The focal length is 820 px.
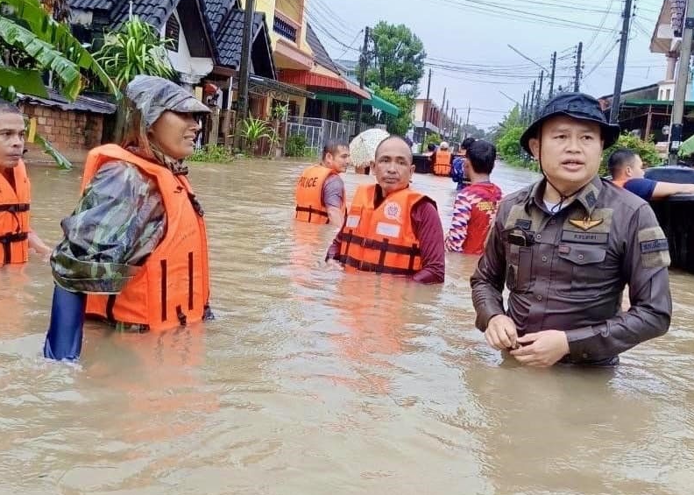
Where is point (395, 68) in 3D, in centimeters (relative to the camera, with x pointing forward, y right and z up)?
(6192, 366, 1346)

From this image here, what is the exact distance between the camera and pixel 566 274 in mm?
3401

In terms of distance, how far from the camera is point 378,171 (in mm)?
5637

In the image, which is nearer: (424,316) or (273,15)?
(424,316)

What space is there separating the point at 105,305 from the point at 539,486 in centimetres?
209

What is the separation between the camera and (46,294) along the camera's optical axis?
4.89 meters

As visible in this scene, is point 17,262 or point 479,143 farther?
point 479,143

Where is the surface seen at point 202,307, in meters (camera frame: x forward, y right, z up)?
(4.00, -0.70, -0.29)

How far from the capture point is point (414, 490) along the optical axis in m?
2.50

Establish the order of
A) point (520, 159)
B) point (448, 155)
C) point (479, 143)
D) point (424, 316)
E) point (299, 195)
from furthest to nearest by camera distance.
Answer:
1. point (520, 159)
2. point (448, 155)
3. point (299, 195)
4. point (479, 143)
5. point (424, 316)

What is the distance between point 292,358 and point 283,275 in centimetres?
240

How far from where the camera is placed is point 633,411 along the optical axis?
341 cm

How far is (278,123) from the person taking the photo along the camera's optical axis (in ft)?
88.0

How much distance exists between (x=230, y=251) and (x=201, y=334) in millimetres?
3298

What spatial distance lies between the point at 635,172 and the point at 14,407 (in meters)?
7.17

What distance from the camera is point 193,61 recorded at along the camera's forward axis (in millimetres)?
22312

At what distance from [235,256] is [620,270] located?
418 centimetres

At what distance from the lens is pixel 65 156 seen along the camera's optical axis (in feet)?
48.0

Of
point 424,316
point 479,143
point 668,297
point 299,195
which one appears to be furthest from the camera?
point 299,195

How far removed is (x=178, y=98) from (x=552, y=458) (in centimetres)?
210

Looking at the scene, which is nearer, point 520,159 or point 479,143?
point 479,143

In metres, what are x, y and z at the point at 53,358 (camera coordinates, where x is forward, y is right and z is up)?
(3.40, -1.21, -0.46)

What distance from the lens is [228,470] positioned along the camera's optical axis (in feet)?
8.36
